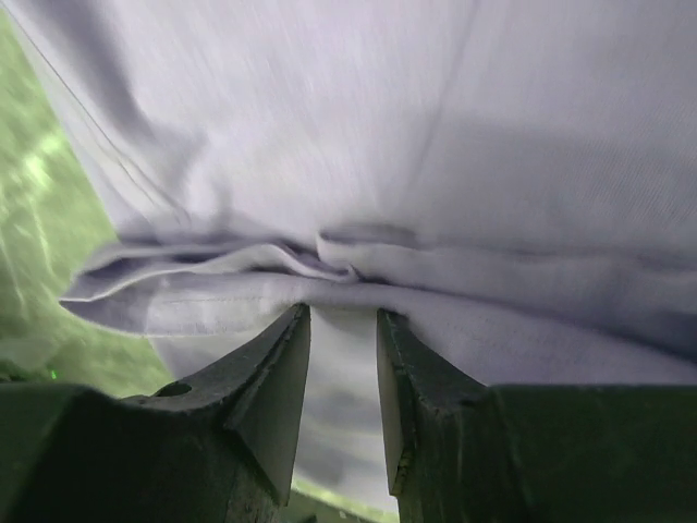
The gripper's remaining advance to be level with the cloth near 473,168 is 0.01 m.
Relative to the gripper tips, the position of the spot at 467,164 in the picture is higher.
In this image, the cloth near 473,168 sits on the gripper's right.
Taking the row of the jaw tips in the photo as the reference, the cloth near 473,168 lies above it.
